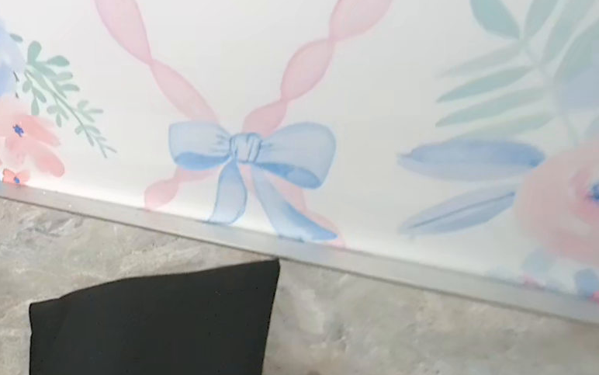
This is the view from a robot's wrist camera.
**I'd like the distance from the camera to the spot at (358,324).**
18.6 inches

**The spot at (376,189) is less than 35 inches from camera, true?**
yes

**In three-dimensional space, how far apart are the spot at (282,269) and the spot at (219,122)?**
5.7 inches

**Please tell me the depth of the spot at (282,269) as seen from the camera.**
19.7 inches

**How far does the camera sit from the spot at (245,215)?**
19.1 inches

**At what distance from the camera does the spot at (257,161) appear?**
17.6 inches

**Quick one: depth of the spot at (219,122)?**
16.9 inches

